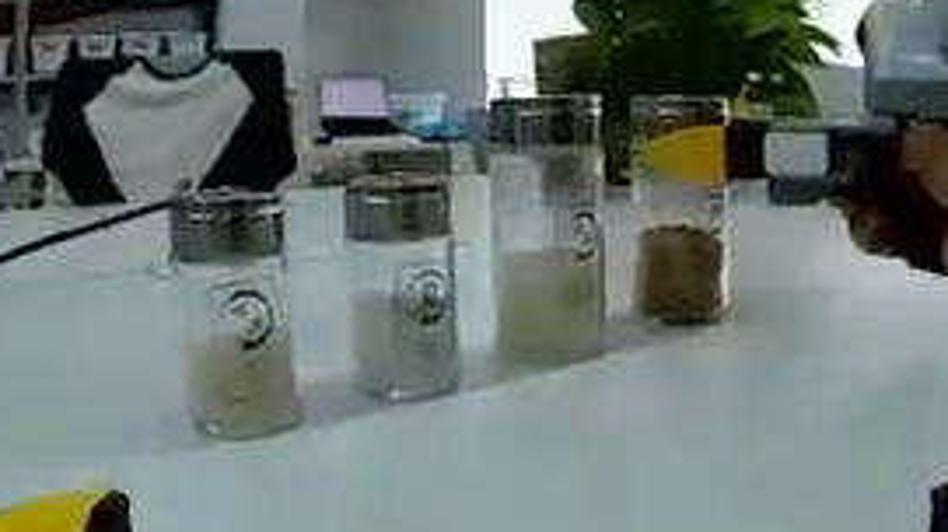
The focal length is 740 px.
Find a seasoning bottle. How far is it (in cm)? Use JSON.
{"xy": [393, 215], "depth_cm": 28.2}
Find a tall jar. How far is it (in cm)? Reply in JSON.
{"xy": [229, 232], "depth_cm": 23.9}
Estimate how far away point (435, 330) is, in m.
0.286
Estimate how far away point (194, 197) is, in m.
0.244
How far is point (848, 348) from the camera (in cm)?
32.9
